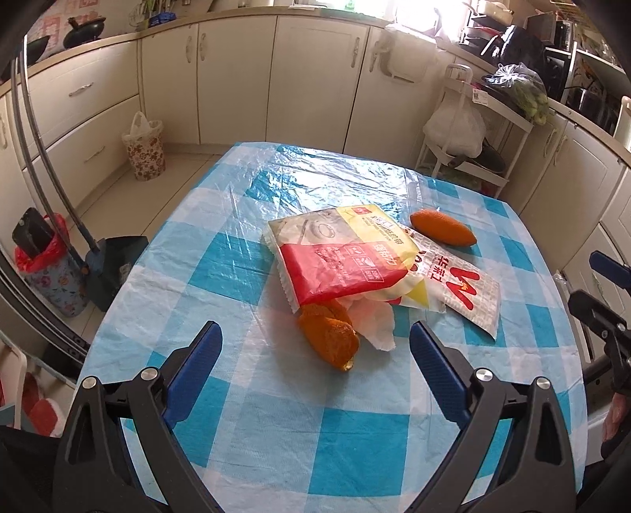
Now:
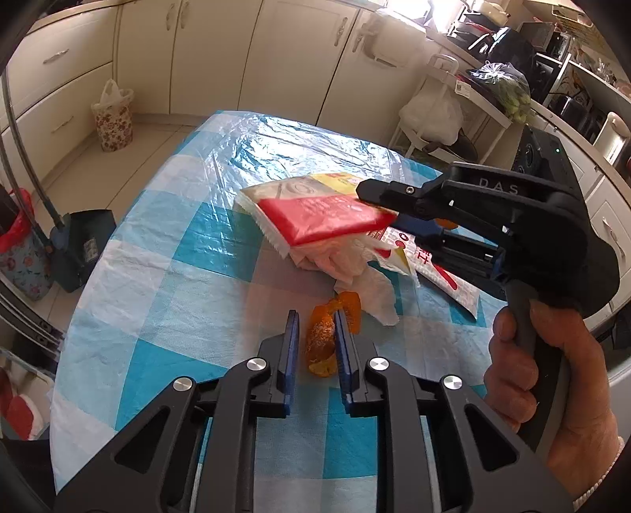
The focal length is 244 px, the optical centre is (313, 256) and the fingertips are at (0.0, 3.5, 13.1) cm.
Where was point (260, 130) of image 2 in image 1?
[276, 160]
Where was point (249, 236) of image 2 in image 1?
[259, 263]
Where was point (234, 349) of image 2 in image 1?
[235, 365]
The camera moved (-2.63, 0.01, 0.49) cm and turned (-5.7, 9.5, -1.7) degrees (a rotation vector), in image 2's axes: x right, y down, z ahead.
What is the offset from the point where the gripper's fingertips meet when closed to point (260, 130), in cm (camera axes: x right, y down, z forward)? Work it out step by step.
Same point in image 1: (276, 160)
Lens distortion: too large to triangulate
Depth ≈ 26.6 cm
Right of the camera ≈ -6.6 cm
Down from the camera ≈ -15.5 cm
Offset = (right, down, depth) - fingertips = (-6.6, -15.5, 26.6) - (0.0, 3.5, 13.1) = (-6.6, -19.0, 13.5) cm
Would closing now pinch that exact spot? no
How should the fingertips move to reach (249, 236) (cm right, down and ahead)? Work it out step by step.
Same point in image 1: (259, 263)
Lens distortion: small
Without the rotation = (259, 263) rotated by (5.7, -9.5, 1.7) degrees = (214, 236)
Disparity in x = 214 - 249 = -35 px
Pixels from centre = 214 - 313 = -99 px
Depth = (focal length × move right - pixels from centre × move ahead) / disparity = (244 × (-2.63) - (-99) × 0.49) / (-35) = (-641.72 - (-48.51)) / (-35) = -593.21 / (-35) = 16.9 cm
Right of the camera ≈ -4.6 cm
Down from the camera ≈ -1.5 cm
Offset = (right, down, depth) - fingertips = (-4.6, -1.5, 16.9) - (0.0, 3.5, 13.1) = (-4.6, -5.0, 3.8) cm
Would closing now pinch that exact spot? no
